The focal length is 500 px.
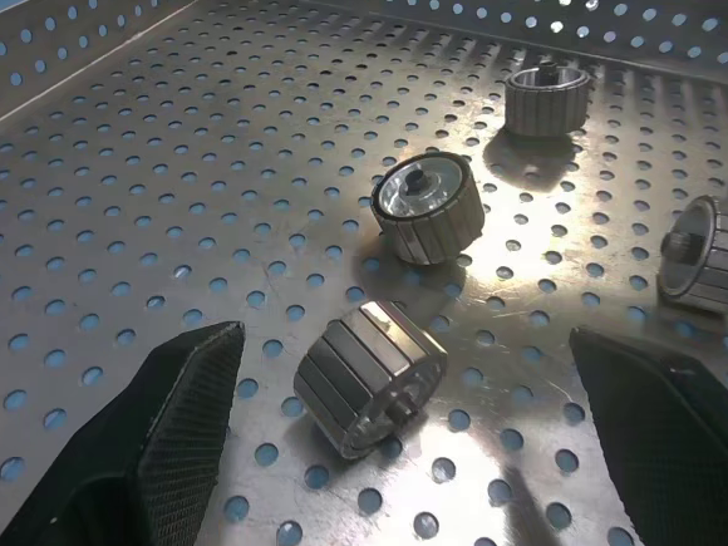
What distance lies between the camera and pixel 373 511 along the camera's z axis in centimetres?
12.0

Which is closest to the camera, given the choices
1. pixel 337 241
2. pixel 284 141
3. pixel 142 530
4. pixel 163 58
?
pixel 142 530

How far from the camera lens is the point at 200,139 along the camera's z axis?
223 mm

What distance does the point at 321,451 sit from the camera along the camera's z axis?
129mm

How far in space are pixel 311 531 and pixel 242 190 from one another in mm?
133

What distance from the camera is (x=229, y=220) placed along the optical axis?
19.1 centimetres

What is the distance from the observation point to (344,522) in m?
0.118

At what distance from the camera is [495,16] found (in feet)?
0.958

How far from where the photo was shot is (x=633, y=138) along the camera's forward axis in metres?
0.226

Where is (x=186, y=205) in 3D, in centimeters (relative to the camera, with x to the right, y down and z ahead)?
(-7.0, -2.7, 19.4)

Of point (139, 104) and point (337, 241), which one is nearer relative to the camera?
point (337, 241)

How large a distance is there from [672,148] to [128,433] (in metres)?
0.244

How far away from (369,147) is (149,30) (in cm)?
17.4

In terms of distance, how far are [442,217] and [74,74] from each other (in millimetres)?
222

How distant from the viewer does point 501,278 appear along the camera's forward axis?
17.1 centimetres

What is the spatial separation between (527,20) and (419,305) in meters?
0.216

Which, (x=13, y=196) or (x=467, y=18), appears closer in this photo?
(x=13, y=196)

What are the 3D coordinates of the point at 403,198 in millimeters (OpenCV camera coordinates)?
(13, -25, 166)

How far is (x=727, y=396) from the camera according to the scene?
70 mm

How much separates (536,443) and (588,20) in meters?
0.247

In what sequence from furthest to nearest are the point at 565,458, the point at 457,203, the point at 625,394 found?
the point at 457,203, the point at 565,458, the point at 625,394

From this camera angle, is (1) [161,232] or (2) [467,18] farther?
(2) [467,18]

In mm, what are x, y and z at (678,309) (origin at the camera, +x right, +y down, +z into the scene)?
(103, 12, 162)
